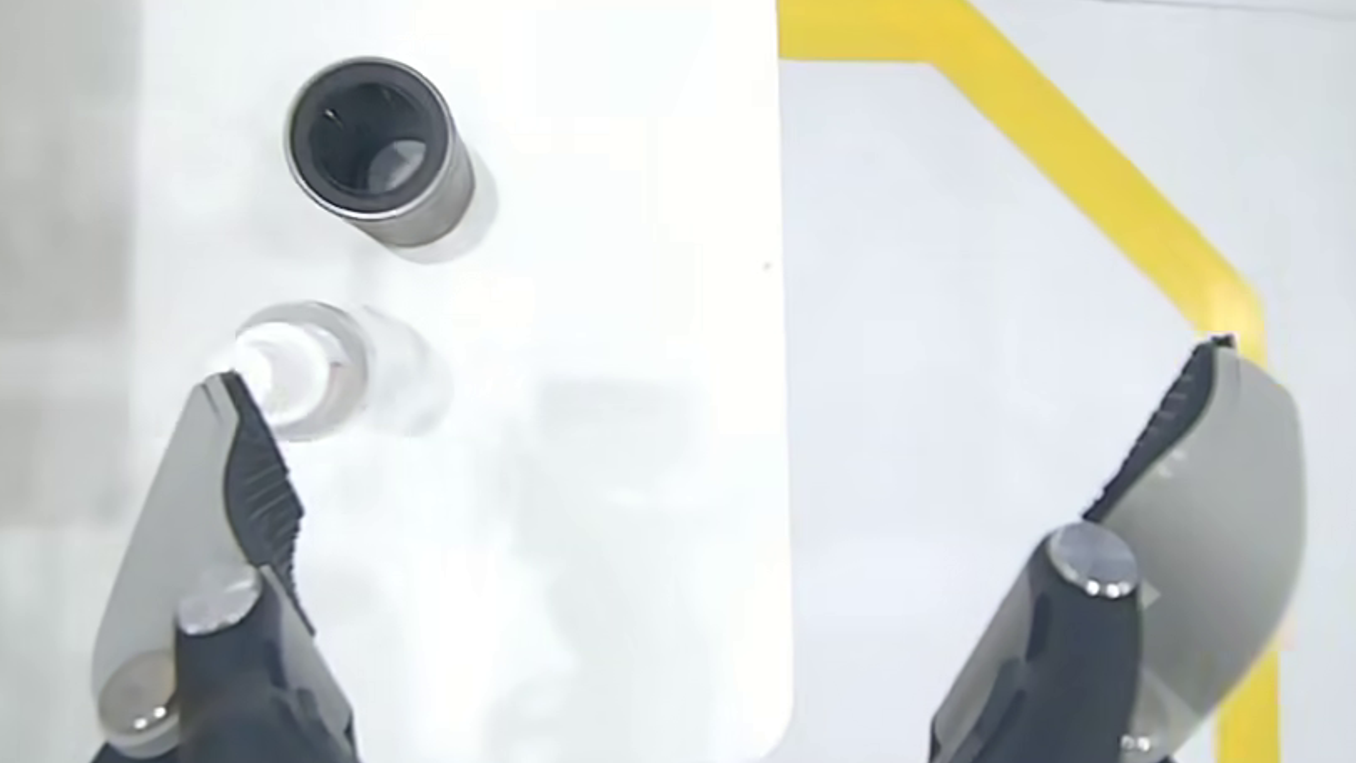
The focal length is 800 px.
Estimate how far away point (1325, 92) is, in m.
1.013
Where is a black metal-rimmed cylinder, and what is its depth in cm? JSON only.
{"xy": [378, 152], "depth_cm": 31.0}
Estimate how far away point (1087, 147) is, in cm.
95.3
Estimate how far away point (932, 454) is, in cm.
89.8
